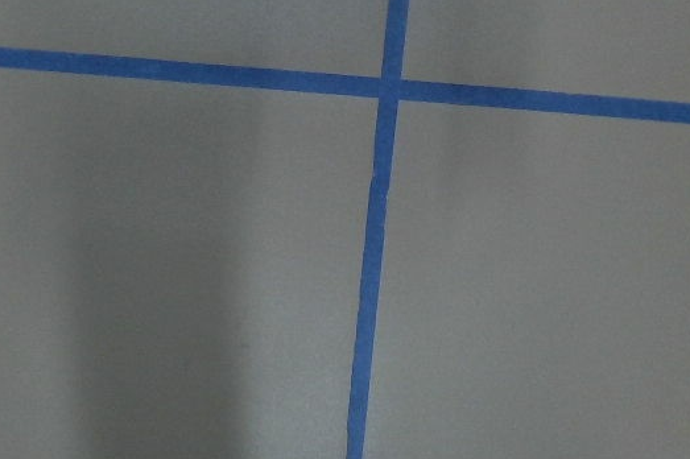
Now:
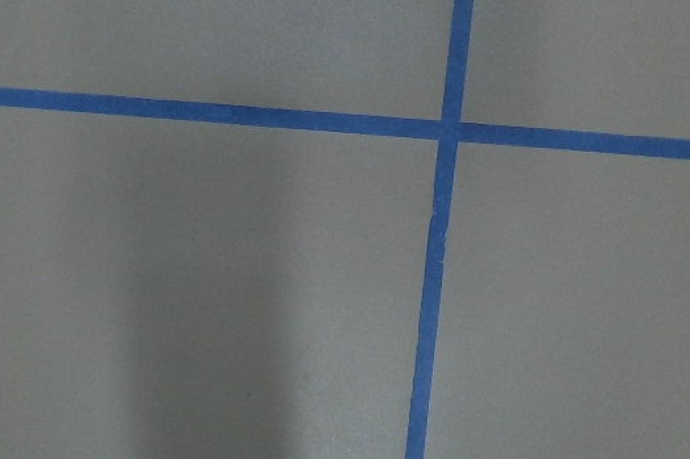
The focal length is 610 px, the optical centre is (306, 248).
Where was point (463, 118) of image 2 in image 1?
[404, 75]
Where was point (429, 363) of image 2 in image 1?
[370, 329]
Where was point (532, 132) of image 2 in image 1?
[474, 90]
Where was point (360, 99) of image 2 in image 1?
[298, 55]
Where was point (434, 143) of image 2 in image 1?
[374, 101]
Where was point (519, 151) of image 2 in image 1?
[461, 109]
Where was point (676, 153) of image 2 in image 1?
[619, 112]
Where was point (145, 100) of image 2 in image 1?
[70, 55]
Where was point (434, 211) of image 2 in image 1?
[375, 173]
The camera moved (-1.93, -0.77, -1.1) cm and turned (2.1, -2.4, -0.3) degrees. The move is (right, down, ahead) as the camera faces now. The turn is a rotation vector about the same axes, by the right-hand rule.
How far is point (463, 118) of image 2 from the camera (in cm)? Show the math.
In image 1: (404, 75)
Lens distortion: small
With the camera's turn undone = (404, 75) rotated by (-2.1, 2.4, 0.3) degrees = (430, 98)
Disparity in x = 430 - 463 = -33 px
Pixels from centre = 430 - 306 = 124 px
Depth = (focal length · move right - pixels from centre · move ahead) / disparity = (610 · (-1.93) - 124 · (-1.1)) / (-33) = (-1177.3 - (-136.4)) / (-33) = -1040.9 / (-33) = 31.5 cm
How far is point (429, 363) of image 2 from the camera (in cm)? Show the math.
In image 1: (370, 329)
Lens distortion: small
With the camera's turn undone = (370, 329) rotated by (-2.1, 2.4, 0.3) degrees = (396, 353)
Disparity in x = 396 - 429 = -33 px
Pixels from centre = 396 - 306 = 90 px
Depth = (focal length · move right - pixels from centre · move ahead) / disparity = (610 · (-1.93) - 90 · (-1.1)) / (-33) = (-1177.3 - (-99)) / (-33) = -1078.3 / (-33) = 32.7 cm
